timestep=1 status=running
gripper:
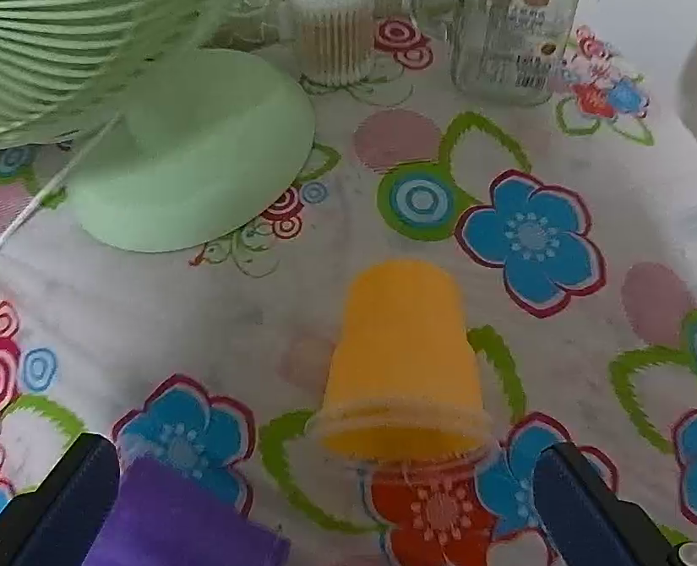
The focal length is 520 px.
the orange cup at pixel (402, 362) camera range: 0.187 meters.
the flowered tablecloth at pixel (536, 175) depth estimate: 0.304 meters.
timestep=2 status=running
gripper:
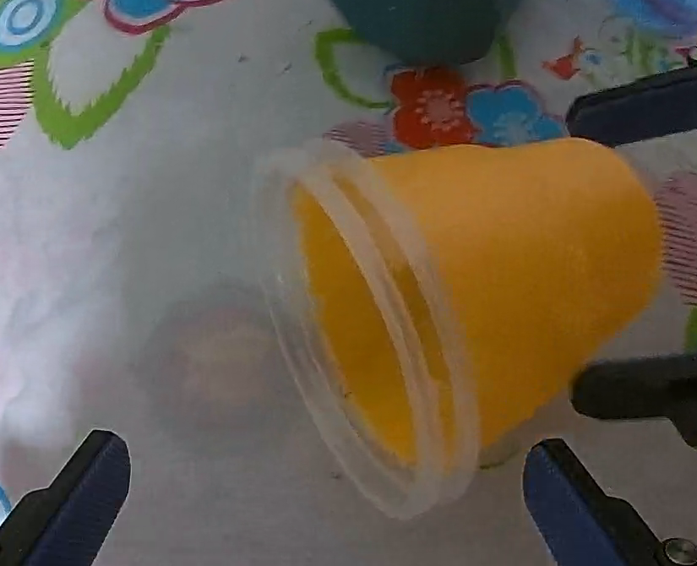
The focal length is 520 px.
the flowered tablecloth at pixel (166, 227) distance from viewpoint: 0.148 meters.
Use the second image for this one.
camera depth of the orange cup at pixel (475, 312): 0.085 meters.
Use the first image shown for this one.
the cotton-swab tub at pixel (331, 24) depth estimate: 0.306 meters.
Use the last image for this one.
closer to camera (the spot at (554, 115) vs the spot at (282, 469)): The spot at (282, 469).
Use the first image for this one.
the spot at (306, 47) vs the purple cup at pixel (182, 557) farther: The spot at (306, 47).
